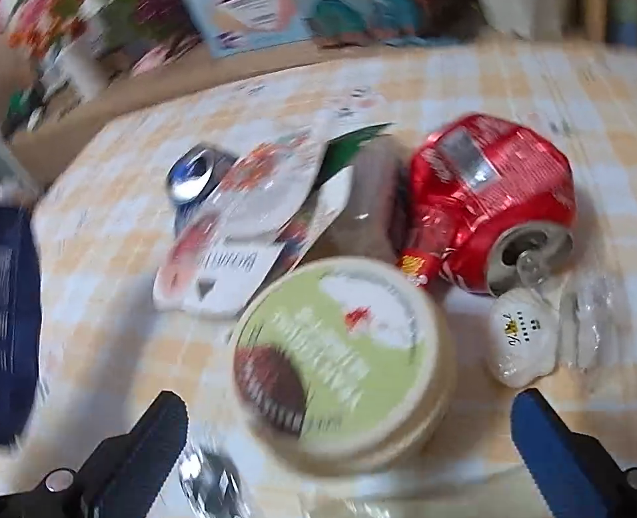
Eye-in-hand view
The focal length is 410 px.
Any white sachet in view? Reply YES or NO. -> YES
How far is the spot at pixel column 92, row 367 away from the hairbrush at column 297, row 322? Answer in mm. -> This photo doesn't show any hairbrush.
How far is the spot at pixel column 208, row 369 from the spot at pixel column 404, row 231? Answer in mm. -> 138 millimetres
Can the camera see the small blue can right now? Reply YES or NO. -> YES
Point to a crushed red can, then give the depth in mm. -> column 490, row 202, 193 millimetres
